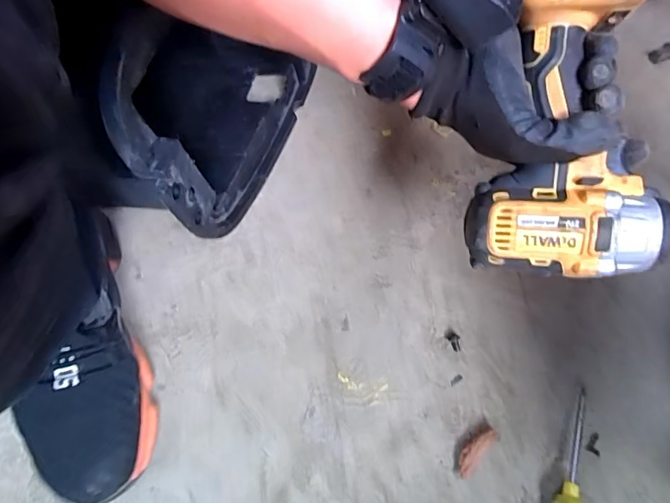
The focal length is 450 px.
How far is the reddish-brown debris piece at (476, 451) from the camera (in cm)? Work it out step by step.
Edges: (493, 428), (459, 475)
Physical size ≈ 5.2 cm
Apparent size = √((493 - 459)² + (475 - 428)²) = 58 px
Distance = focal length · physical size / apparent size = 450 · 5.2 / 58 = 40.3 cm
